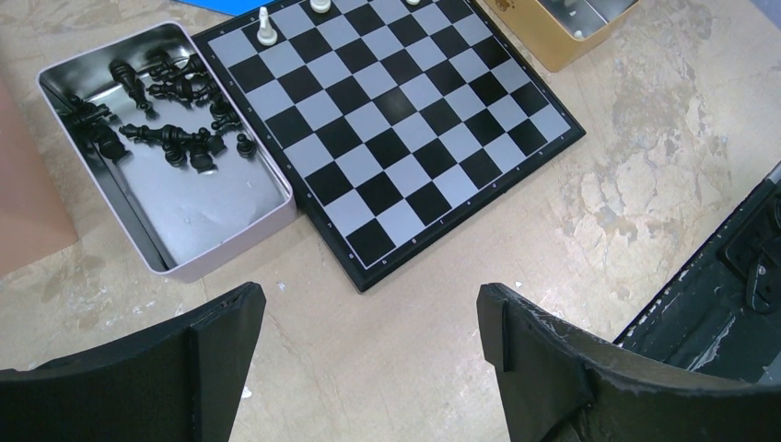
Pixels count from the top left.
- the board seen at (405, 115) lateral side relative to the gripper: right
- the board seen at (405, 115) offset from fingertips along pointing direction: 0.247 m
